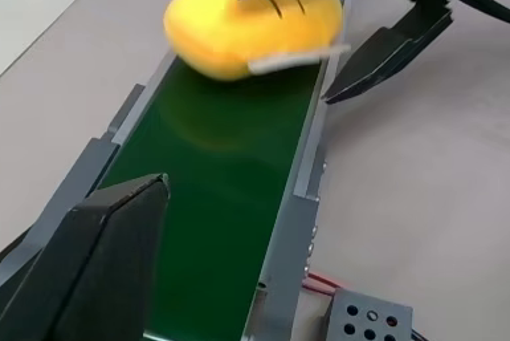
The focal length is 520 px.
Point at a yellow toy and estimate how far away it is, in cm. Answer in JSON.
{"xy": [285, 24], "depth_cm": 26.3}
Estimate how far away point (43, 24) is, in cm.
39.0
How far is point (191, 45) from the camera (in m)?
0.260
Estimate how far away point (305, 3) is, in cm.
26.8
